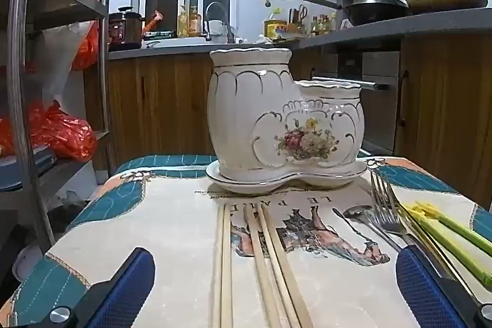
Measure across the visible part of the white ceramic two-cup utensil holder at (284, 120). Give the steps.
True size: about 16.5 cm
Edge pixels: (207, 116), (363, 115)
Size in pixels = sqrt((363 - 207)^2 + (116 - 115)^2) = 156 px
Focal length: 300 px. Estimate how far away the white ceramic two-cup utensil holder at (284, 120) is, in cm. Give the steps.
Depth = focal length * true size / size in pixels = 300 * 16.5 / 156 = 31.7 cm
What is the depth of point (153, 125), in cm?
164.4
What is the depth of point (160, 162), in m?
0.382
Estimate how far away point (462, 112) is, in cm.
54.5
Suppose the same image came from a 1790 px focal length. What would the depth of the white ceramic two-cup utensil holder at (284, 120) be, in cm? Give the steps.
Depth = focal length * true size / size in pixels = 1790 * 16.5 / 156 = 189.3 cm
